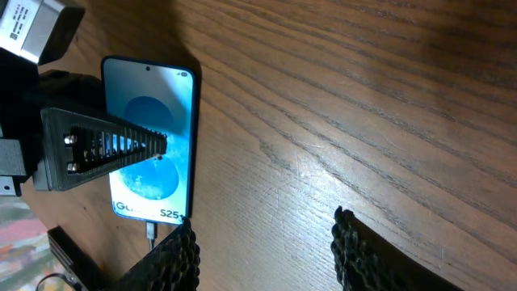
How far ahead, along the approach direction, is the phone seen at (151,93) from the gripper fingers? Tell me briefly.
Still 13.5 centimetres.
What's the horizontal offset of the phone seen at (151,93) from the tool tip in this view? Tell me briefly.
It's 8.4 centimetres to the left.
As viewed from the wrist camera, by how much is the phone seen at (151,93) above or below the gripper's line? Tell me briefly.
Moving 2.1 centimetres up aligns it.
